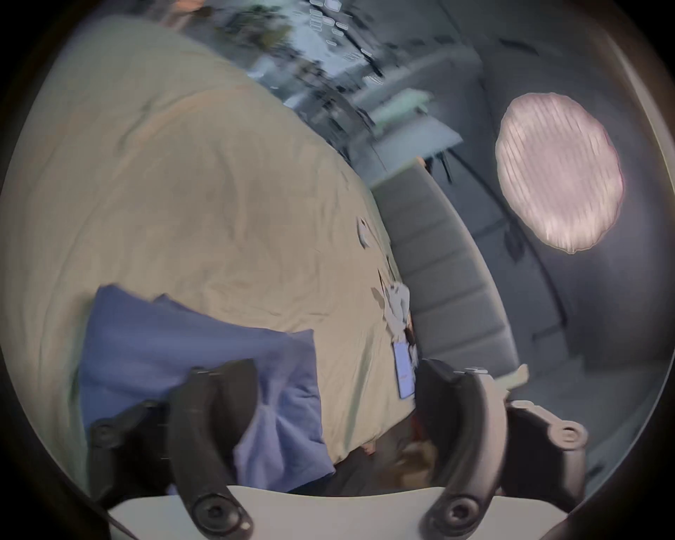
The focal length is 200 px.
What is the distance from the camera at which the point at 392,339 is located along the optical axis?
54.8 centimetres

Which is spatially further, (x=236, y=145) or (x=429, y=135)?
(x=429, y=135)

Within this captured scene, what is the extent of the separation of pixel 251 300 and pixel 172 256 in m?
0.110

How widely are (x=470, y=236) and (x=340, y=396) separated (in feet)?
2.565

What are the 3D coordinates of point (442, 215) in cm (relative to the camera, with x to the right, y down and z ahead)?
(46.8, -24.8, 79.6)

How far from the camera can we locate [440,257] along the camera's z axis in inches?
29.26

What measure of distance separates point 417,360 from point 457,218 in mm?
614

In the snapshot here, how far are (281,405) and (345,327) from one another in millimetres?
206

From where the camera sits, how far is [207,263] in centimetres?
19.8

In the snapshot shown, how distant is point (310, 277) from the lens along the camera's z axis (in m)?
0.355

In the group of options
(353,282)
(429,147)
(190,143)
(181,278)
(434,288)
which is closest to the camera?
(181,278)

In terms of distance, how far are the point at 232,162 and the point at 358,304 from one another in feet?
1.302

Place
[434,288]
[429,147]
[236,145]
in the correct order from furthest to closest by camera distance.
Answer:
[429,147], [434,288], [236,145]

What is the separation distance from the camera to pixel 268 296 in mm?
259

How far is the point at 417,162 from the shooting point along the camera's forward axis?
39.42 inches

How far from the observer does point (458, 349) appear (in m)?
0.580

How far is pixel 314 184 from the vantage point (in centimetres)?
55.1

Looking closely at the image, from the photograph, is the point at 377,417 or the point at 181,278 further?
the point at 377,417

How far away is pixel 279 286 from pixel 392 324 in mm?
417

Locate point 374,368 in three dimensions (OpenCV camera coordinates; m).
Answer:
(0.083, 0.217, 0.408)

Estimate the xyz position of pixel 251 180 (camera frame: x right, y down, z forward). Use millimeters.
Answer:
(-158, -165, 320)

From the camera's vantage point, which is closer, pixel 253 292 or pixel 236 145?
pixel 253 292

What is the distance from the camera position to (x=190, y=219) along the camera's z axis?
0.635ft
